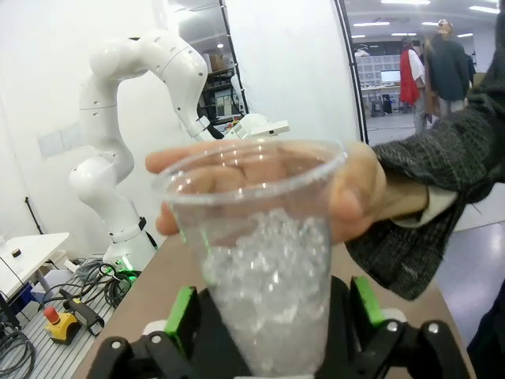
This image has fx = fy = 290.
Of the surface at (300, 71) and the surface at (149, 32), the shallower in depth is the surface at (149, 32).
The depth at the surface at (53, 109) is 1.75 m.
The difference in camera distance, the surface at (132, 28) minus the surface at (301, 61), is -0.51 m.
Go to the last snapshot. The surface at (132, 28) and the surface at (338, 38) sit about 1.52 m from each other.
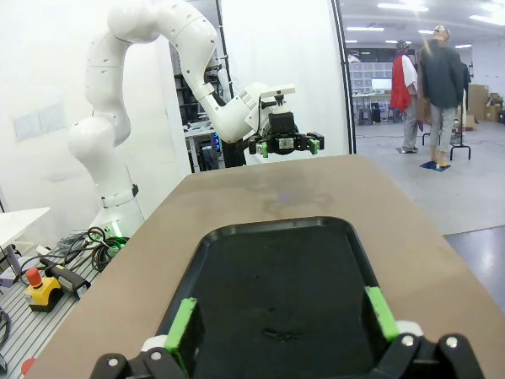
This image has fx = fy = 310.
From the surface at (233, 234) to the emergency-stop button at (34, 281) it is 0.50 m.
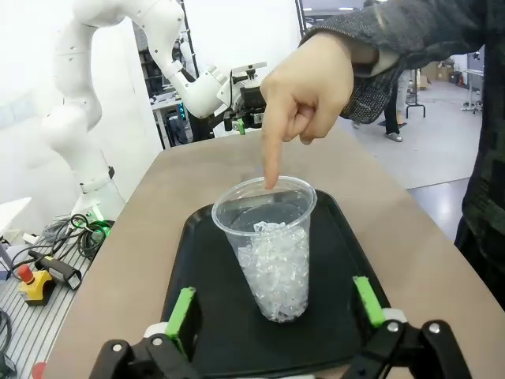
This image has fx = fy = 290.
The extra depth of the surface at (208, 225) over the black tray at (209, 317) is 0.17 m.
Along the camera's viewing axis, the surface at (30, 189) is 1.81 m out.
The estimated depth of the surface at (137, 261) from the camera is 0.43 m.
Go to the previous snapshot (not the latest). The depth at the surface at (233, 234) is 0.54 m.
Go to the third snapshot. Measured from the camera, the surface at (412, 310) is 0.27 m away.
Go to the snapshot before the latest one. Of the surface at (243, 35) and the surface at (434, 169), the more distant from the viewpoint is the surface at (434, 169).
